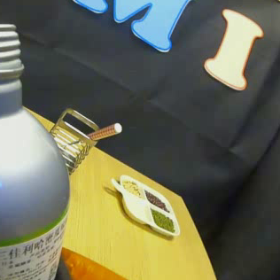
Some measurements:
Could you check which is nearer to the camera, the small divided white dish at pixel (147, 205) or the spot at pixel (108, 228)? Should be the spot at pixel (108, 228).
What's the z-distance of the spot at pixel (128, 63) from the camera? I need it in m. 0.798 m.
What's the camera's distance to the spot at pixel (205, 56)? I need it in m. Estimated at 0.835 m.
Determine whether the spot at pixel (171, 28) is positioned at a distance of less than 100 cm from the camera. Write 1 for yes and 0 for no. 1
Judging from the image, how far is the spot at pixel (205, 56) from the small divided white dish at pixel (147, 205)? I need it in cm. Approximately 53.8 cm.
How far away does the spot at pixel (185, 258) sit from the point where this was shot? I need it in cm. 50.1 cm from the camera.
